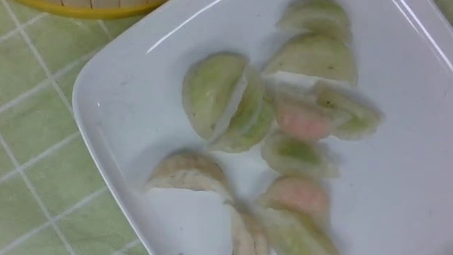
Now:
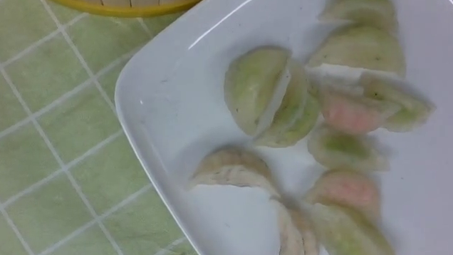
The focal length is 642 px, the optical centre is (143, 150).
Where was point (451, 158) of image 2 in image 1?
[399, 167]
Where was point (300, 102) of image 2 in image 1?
[255, 108]
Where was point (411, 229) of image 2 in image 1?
[359, 235]
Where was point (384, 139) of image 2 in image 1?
[335, 147]
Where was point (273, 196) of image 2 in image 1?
[226, 201]
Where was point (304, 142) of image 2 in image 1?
[258, 148]
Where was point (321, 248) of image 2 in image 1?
[272, 252]
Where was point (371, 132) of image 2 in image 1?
[322, 140]
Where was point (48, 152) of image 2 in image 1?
[3, 152]
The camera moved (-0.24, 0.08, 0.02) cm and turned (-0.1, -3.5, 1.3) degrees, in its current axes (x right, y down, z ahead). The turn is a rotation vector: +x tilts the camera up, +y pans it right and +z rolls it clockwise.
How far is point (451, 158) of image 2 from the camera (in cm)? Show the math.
In image 1: (399, 167)
Lens distortion: small
Corrected for the turn = (399, 167) rotated by (0.1, 3.5, -1.3) degrees = (446, 160)
Shift in x = 446 - 451 = -5 px, too small to triangulate
Estimated depth ≈ 40.7 cm
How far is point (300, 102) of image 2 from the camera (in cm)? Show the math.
In image 1: (255, 108)
Lens distortion: small
Corrected for the turn = (255, 108) rotated by (0.1, 3.5, -1.3) degrees = (295, 103)
Shift in x = 295 - 300 = -5 px, too small to triangulate
Estimated depth ≈ 39.1 cm
